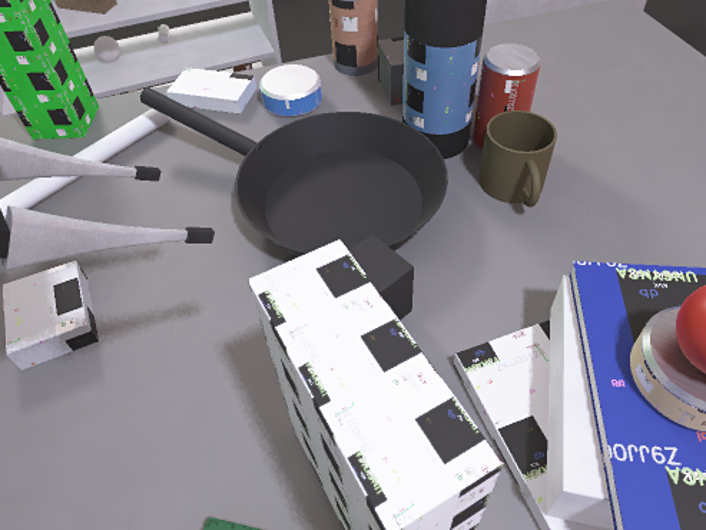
**Question:** What's the camera depth reading for the pan seen at (x=328, y=176) (centimetres)? Answer in a sentence.
**Answer:** I'd estimate 69.8cm.

**Question:** What's the camera depth reading for the mug seen at (x=514, y=166) (centimetres)? Answer in a sentence.
**Answer:** I'd estimate 61.7cm.

**Question:** What's the camera depth reading for the box seen at (x=27, y=50) (centimetres)? Answer in a sentence.
**Answer:** I'd estimate 67.8cm.

**Question:** What's the camera depth reading for the bottle seen at (x=353, y=6) (centimetres)? Answer in a sentence.
**Answer:** I'd estimate 76.1cm.

